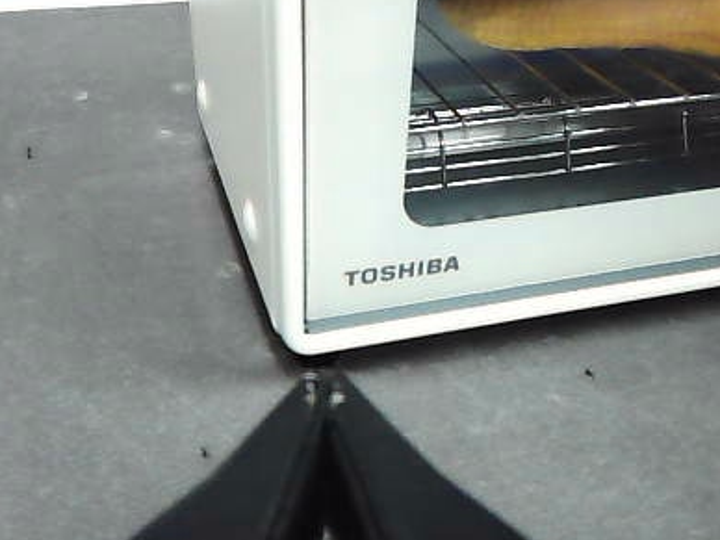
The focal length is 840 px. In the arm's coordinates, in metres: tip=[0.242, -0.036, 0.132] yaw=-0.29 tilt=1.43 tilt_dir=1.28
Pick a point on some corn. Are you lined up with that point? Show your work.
Corn: pixel (607, 4)
Going straight down, the gripper lands: below the picture
Offset right in the picture ~ 0.111 m
Offset up in the picture ~ 0.240 m
Picture right, in the arm's axes = (cos(yaw), sin(yaw)) = (cos(-0.29), sin(-0.29)) = (0.958, -0.286)
Picture up, in the arm's axes = (-sin(yaw), cos(yaw)) = (0.286, 0.958)
Move = offset right * picture right + offset up * picture up = 0.111 * (0.958, -0.286) + 0.240 * (0.286, 0.958) = (0.175, 0.198) m
New position = tip + move = (0.242, -0.036) + (0.175, 0.198) = (0.417, 0.162) m
Length of the move = sqrt(0.175**2 + 0.198**2) = 0.264 m
Lined up (within 0.02 m)? 0.264 >= 0.02, so no
